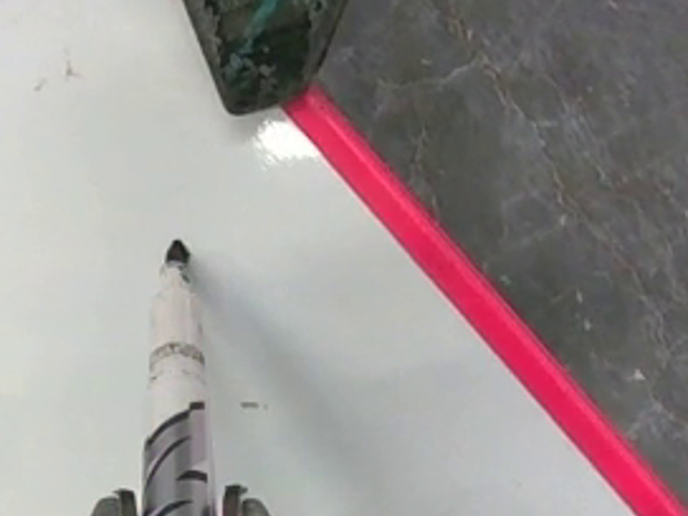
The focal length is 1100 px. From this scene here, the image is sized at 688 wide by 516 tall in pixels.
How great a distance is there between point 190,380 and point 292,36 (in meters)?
0.053

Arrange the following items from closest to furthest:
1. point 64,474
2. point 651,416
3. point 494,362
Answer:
point 494,362, point 64,474, point 651,416

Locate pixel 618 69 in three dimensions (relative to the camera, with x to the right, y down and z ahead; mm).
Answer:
(104, -71, 452)

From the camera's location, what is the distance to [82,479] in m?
0.203

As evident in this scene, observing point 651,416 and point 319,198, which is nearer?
point 319,198

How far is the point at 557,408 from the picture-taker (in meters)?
0.176

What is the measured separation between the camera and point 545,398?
6.94 inches

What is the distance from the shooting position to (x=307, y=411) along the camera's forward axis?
187 mm

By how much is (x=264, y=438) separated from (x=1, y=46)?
0.269ft

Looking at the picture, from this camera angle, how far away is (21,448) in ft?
0.675

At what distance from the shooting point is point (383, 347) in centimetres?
18.2

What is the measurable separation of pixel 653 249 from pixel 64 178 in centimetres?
29.3

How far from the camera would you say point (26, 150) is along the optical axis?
19.2 centimetres

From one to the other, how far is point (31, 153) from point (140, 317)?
35 mm

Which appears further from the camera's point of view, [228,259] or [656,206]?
[656,206]

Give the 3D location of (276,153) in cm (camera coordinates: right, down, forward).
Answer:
(-1.1, -1.7, 18.0)

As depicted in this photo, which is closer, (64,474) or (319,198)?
(319,198)

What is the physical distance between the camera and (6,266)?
7.81 inches

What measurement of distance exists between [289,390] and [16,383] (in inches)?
2.18

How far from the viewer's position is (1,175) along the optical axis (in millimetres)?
194

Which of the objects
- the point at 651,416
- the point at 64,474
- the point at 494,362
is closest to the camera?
the point at 494,362

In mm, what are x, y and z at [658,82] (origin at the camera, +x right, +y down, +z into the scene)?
(120, -66, 455)
